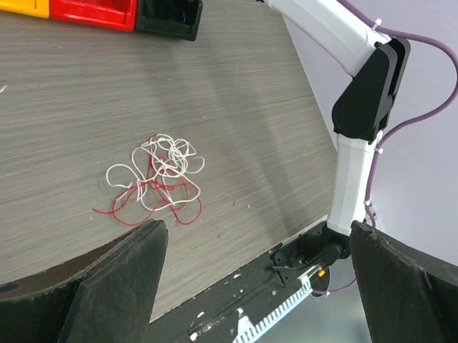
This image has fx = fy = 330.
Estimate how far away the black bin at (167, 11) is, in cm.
59.7
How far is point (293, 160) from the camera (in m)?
0.761
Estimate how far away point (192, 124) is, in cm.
60.6
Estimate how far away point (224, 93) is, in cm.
67.4
